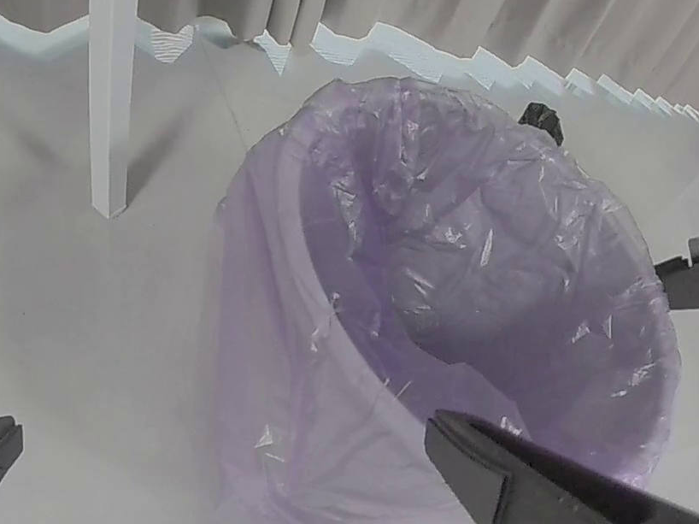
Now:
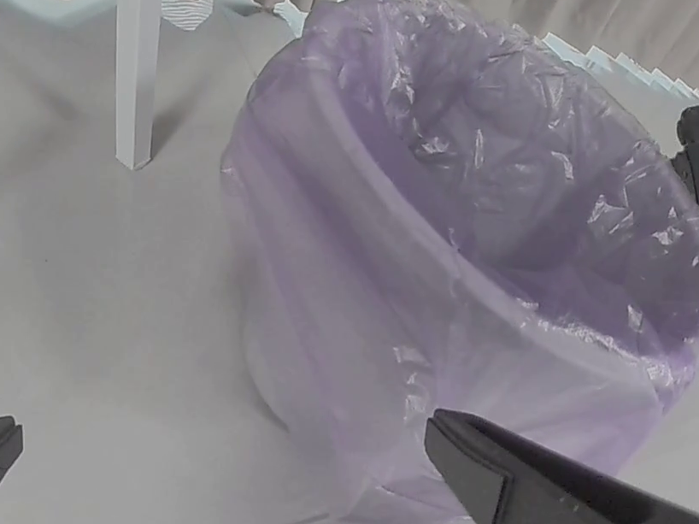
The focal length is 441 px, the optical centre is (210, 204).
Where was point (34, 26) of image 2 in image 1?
[13, 61]
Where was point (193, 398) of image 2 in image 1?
[168, 448]
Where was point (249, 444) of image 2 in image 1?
[222, 491]
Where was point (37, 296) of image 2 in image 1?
[16, 348]
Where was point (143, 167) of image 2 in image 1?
[119, 216]
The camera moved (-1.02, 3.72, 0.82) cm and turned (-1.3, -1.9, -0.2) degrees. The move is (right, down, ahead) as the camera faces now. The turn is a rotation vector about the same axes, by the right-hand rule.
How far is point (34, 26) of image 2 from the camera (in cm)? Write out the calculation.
Match in image 1: (13, 61)
Lens distortion: too large to triangulate
Estimated depth ≈ 59.4 cm
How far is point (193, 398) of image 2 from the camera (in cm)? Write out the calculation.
Match in image 1: (168, 448)
Lens distortion: too large to triangulate
Estimated depth ≈ 30.6 cm
